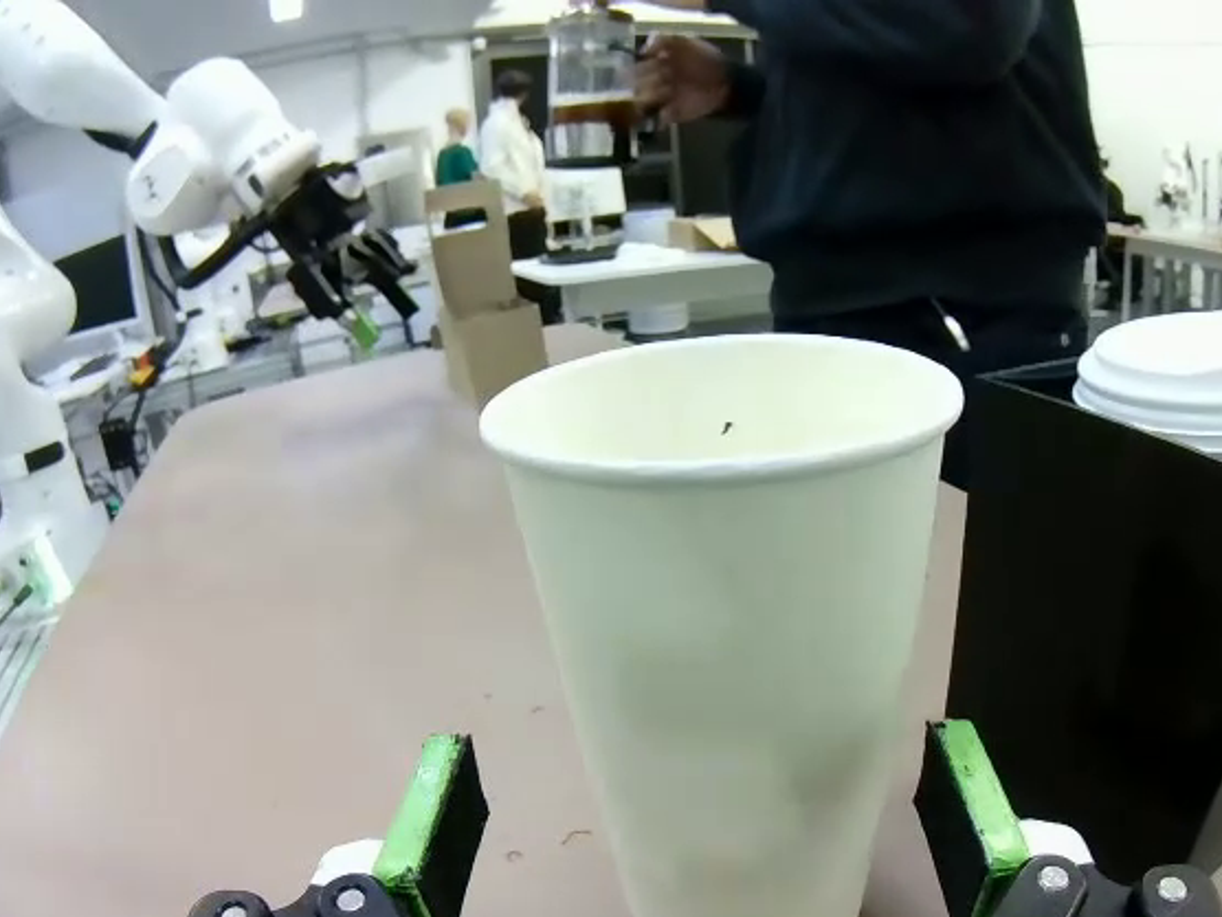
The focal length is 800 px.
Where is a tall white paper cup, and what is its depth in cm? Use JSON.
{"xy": [724, 663], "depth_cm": 12.6}
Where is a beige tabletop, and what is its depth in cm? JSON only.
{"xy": [253, 663], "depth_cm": 38.1}
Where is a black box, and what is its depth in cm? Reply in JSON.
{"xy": [1119, 597], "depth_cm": 18.9}
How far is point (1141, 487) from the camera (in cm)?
17.5
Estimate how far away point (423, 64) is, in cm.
553.4
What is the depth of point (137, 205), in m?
0.60
